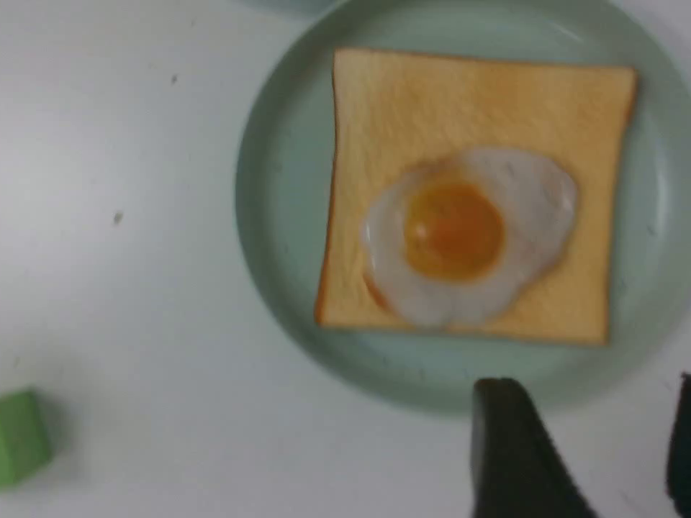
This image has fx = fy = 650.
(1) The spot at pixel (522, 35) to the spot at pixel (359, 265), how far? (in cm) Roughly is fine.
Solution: roughly 11 cm
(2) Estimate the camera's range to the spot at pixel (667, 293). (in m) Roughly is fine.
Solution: 0.27 m.
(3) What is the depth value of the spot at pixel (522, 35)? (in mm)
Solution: It's 262 mm away.
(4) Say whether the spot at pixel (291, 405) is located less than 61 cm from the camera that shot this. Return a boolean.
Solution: True
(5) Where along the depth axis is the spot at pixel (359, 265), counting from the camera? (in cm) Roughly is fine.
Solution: Estimated at 25 cm.
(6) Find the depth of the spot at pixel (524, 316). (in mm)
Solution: Approximately 249 mm.
